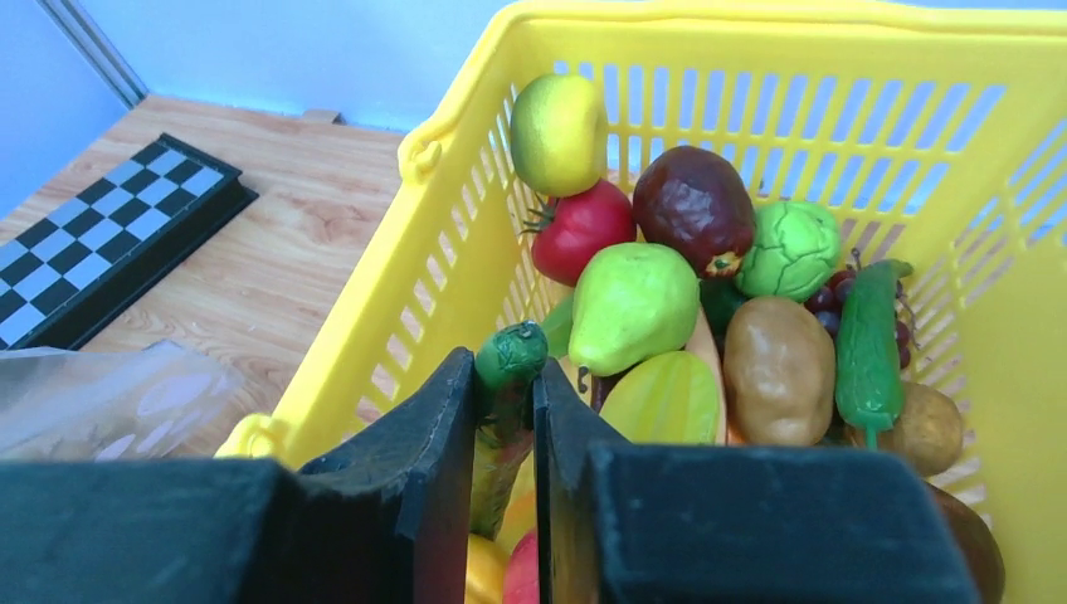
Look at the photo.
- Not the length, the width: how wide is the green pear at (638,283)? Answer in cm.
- 6.8 centimeters
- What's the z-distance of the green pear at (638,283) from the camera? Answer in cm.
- 29.1 centimeters
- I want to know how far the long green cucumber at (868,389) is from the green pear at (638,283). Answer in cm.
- 13.1 centimeters
